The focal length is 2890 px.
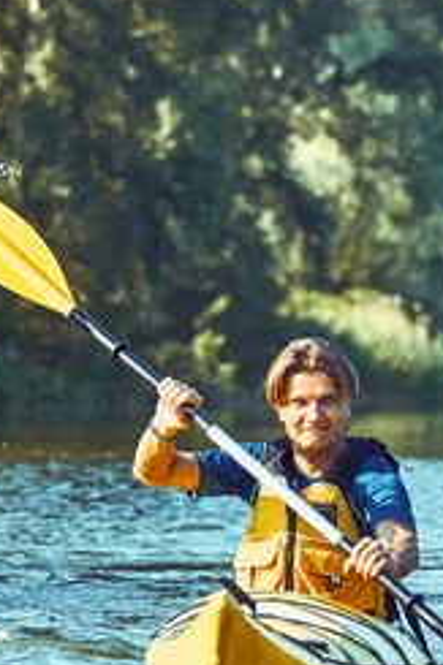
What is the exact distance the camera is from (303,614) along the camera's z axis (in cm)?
955

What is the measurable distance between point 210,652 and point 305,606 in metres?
0.89

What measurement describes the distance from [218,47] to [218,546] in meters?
24.5

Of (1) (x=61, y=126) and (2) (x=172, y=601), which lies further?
(1) (x=61, y=126)

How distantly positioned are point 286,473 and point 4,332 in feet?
89.6

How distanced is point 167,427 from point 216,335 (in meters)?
32.1

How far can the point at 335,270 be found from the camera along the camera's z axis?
50477 mm

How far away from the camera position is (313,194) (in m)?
49.1

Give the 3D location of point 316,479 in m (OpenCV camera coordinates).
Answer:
(0.33, 0.51, 10.09)

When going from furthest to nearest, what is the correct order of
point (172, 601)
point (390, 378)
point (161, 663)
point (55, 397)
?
point (390, 378)
point (55, 397)
point (172, 601)
point (161, 663)

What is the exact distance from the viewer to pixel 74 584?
14829mm

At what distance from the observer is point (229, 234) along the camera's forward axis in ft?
139

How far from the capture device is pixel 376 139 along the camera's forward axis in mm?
50136

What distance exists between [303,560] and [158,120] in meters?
30.2

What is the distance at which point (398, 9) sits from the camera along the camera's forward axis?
5266 centimetres

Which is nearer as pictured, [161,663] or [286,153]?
[161,663]

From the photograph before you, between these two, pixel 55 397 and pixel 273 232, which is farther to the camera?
pixel 273 232

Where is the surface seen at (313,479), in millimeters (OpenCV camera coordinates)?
(322, 512, 10086)

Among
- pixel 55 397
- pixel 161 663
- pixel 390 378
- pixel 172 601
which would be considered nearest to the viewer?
pixel 161 663

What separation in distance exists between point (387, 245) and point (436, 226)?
1.06 metres

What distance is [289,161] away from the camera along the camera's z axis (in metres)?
49.4

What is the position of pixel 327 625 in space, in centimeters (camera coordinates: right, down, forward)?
(35, 97, 956)

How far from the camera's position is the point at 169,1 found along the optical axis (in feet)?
135
